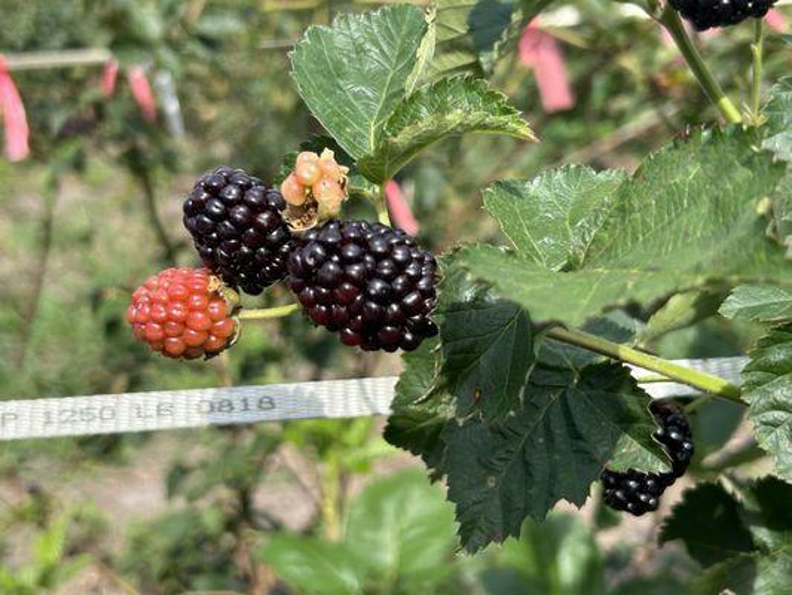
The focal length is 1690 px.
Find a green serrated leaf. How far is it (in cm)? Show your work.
Position in the image: (566, 284)
Edges: (456, 261), (700, 281)
Span in the image = √((700 − 456)² + (281 − 261)²) = 245 px
True span ≈ 4.0 cm
Depth = focal length × true span ÷ span in the image = 1690 × 4.0 ÷ 245 = 27.6 cm
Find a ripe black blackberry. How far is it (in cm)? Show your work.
Position in the image: (366, 284)
Edges: (297, 247), (436, 326)
Span in the image = √((436 − 297)² + (326 − 247)²) = 160 px
True span ≈ 3.0 cm
Depth = focal length × true span ÷ span in the image = 1690 × 3.0 ÷ 160 = 31.7 cm
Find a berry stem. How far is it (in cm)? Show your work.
Position in the image: (648, 363)
Edges: (550, 329), (743, 403)
Span in the image = √((743 − 550)² + (403 − 329)²) = 207 px
True span ≈ 4.2 cm
Depth = focal length × true span ÷ span in the image = 1690 × 4.2 ÷ 207 = 34.3 cm
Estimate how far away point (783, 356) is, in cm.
34.8
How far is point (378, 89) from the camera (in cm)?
35.4
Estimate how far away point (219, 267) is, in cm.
35.3
